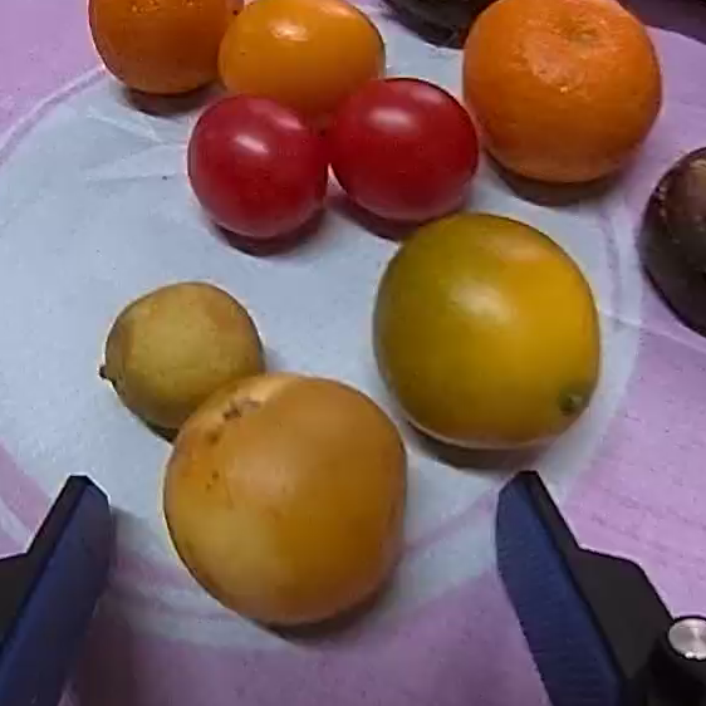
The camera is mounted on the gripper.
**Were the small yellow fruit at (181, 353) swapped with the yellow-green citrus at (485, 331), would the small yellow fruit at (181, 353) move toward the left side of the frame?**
no

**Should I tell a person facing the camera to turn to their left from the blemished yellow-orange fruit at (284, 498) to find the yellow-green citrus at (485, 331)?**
yes

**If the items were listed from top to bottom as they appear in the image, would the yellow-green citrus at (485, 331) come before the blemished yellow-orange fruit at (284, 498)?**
yes

